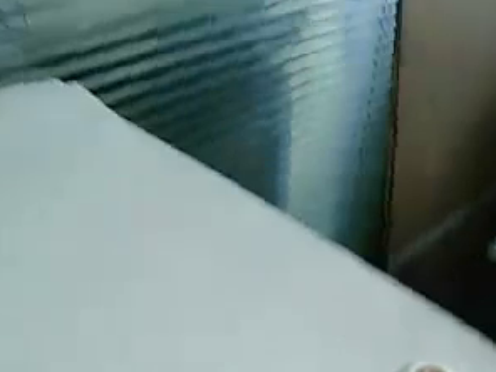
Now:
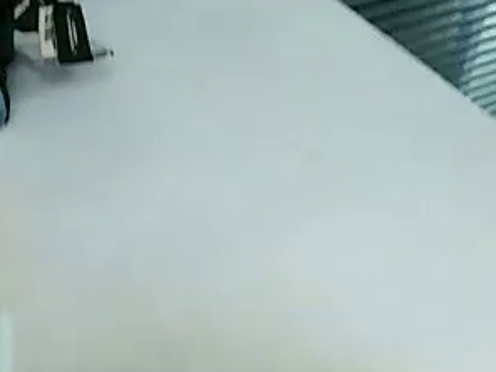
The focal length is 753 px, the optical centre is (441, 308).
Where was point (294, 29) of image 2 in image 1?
[87, 159]
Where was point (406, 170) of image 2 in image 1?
[215, 281]
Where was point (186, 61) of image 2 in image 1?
out of view
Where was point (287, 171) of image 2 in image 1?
[93, 300]
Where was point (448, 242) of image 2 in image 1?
[263, 345]
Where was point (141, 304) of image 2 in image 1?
out of view
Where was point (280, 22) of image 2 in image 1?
[72, 154]
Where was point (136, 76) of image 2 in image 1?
out of view
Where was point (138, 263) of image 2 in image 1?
out of view
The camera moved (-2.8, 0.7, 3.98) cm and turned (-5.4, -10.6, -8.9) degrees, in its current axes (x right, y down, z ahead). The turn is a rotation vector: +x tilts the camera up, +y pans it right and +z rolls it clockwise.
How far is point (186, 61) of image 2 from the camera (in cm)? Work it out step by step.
Same point in image 1: out of view, so can't triangulate
Depth by eye ≈ 56.5 cm
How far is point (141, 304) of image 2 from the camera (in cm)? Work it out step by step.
Same point in image 1: out of view, so can't triangulate
Depth by eye ≈ 42.2 cm
